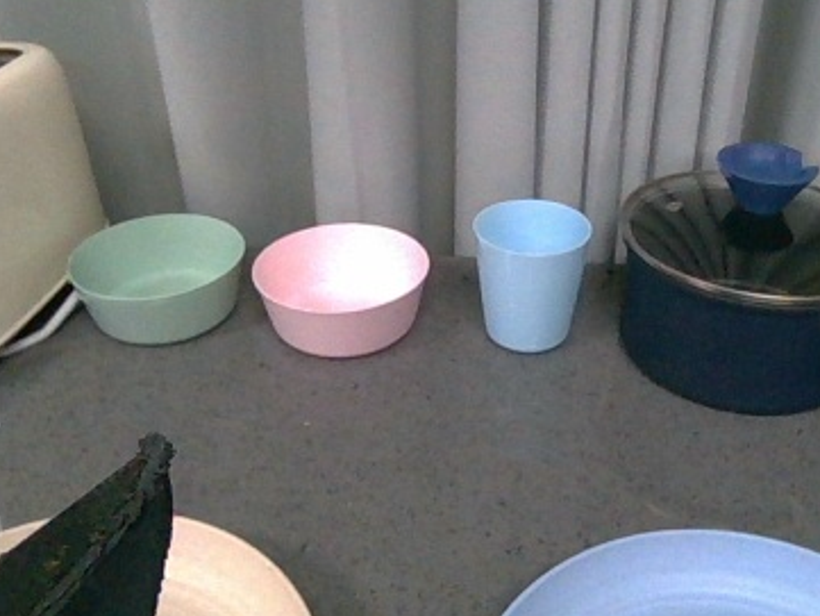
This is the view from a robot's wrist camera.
**How far does the hand need to go straight ahead to be even with the blue saucepan?
a. 358 mm
b. 239 mm**
a

**Should the hand be moved left or right to match up with the blue saucepan?
a. left
b. right**
b

